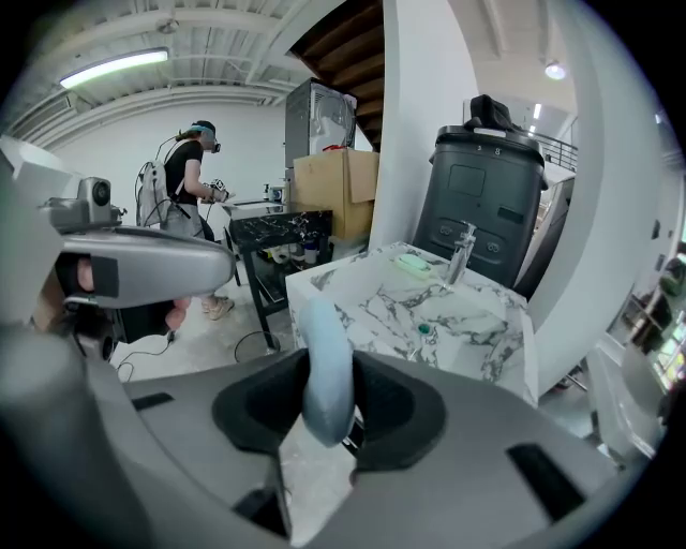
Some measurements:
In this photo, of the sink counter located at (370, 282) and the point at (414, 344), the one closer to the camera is the point at (414, 344).
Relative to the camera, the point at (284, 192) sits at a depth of 1063 mm.
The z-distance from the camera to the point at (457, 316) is 372 mm.
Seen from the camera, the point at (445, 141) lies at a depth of 522 mm.
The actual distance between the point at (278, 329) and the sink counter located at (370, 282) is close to 925 mm.
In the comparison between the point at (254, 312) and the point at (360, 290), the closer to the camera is the point at (360, 290).
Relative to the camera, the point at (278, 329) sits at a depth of 1126 mm.
